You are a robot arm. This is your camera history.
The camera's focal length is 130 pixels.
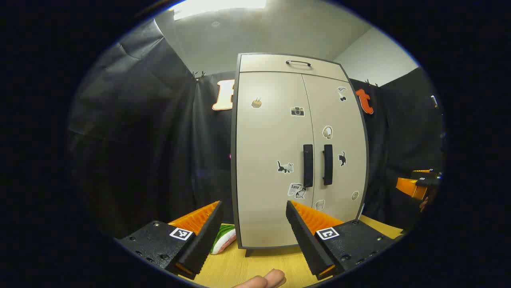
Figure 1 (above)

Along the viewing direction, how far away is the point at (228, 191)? 77.7 centimeters
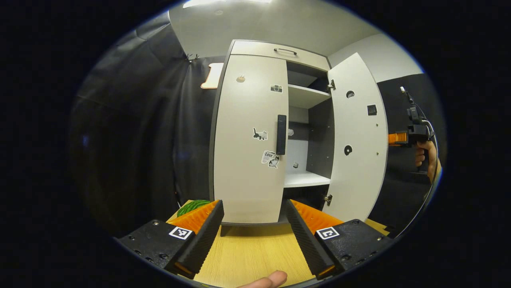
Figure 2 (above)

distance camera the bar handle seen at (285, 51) 43.0 centimeters
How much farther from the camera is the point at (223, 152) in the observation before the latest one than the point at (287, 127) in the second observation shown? 38.5 centimeters
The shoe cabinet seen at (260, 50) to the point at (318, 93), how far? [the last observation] 35.0 centimeters
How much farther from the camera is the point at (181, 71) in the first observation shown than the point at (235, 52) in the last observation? 18.7 centimeters
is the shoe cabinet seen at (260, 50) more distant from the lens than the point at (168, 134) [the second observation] no
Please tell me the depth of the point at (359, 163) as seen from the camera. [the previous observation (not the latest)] 36.9 centimeters
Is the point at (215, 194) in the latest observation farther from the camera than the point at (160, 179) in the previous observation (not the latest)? no
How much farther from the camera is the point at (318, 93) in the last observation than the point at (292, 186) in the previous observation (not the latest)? 11.2 centimeters
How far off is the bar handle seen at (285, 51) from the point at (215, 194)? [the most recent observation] 76.0 centimeters
